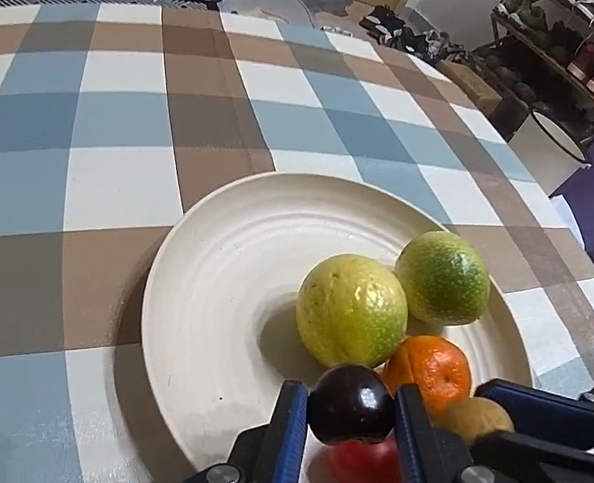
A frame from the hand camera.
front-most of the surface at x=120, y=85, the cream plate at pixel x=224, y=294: cream plate at pixel x=224, y=294
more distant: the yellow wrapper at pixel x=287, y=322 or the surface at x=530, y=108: Not visible
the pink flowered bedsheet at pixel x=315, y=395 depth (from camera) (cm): Not in the image
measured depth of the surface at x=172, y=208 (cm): 24.3
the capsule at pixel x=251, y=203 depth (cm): Not in this picture
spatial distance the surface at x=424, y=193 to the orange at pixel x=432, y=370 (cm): 18.2
